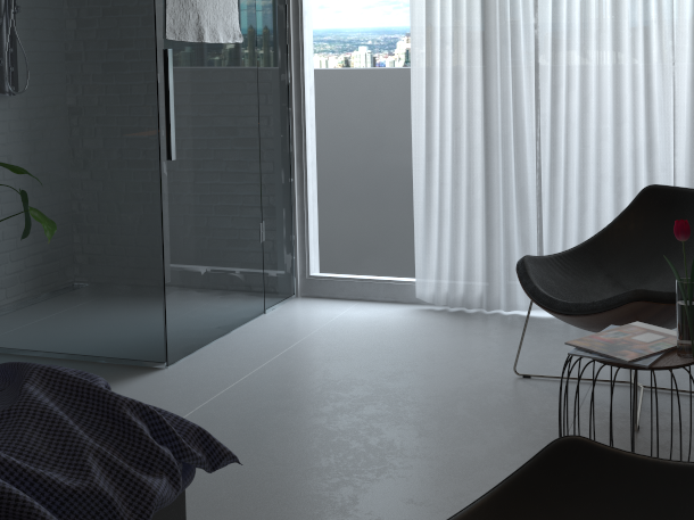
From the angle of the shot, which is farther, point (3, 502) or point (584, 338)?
point (584, 338)

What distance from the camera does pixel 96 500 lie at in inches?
72.0

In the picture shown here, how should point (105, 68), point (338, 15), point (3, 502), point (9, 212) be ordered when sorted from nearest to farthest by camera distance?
point (3, 502) < point (105, 68) < point (9, 212) < point (338, 15)

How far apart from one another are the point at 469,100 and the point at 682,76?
970 mm

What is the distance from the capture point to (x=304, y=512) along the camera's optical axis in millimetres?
2875

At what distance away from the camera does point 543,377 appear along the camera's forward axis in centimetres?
385

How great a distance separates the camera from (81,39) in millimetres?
4038

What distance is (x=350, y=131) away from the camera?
5.02 m

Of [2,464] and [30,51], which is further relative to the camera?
[30,51]

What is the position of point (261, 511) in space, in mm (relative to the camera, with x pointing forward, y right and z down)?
(2896, -229, 675)

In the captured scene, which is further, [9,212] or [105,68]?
[9,212]

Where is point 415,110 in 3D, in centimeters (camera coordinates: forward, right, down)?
(474, 33, -71)

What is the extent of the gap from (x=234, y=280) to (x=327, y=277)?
0.68 m

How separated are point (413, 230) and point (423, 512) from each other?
232cm

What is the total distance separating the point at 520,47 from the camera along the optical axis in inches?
177

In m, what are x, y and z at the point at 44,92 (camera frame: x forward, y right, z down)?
(4.15, -1.23, -0.69)

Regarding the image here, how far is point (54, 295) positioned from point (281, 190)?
1220 millimetres

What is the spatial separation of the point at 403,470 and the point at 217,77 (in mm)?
2026

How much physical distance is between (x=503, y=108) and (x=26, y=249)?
2.16 m

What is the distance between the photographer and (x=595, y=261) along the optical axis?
391 centimetres

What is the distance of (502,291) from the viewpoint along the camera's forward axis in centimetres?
477

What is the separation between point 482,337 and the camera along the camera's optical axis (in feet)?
14.5

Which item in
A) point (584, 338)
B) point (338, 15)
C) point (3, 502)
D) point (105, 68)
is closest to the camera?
point (3, 502)
